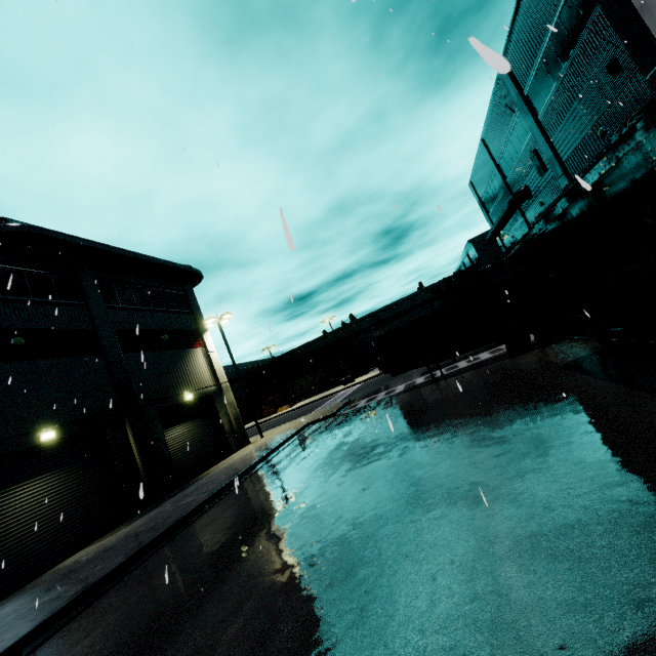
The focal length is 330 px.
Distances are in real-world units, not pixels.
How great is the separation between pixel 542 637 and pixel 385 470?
17.7 feet

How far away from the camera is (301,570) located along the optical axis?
5305 mm

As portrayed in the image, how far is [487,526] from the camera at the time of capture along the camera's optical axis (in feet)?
14.6

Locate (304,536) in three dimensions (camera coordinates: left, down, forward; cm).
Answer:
(45, 409, 644)

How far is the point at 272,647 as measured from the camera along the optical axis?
394 centimetres

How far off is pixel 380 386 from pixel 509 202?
677 inches

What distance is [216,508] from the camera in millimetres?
11266

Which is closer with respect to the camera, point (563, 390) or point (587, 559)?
point (587, 559)

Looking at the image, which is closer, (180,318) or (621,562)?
(621,562)

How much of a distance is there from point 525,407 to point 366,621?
6642 millimetres

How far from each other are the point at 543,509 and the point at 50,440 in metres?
16.9

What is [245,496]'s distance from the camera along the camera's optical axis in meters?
11.3

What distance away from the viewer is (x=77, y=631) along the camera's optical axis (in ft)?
21.4

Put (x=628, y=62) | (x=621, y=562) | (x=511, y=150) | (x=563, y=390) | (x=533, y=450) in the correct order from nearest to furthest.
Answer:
(x=621, y=562), (x=533, y=450), (x=563, y=390), (x=628, y=62), (x=511, y=150)

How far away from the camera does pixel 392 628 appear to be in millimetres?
3480

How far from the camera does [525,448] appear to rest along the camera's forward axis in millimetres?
6188

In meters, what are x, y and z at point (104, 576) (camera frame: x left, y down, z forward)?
(5.68, 6.31, 8.32)

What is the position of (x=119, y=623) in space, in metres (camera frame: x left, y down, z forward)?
(3.90, 5.52, 6.12)

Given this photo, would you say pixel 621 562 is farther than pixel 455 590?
No

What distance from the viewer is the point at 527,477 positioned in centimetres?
521

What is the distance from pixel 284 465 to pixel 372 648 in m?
10.6

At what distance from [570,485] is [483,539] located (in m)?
1.51

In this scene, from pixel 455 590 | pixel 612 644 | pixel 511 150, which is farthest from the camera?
pixel 511 150
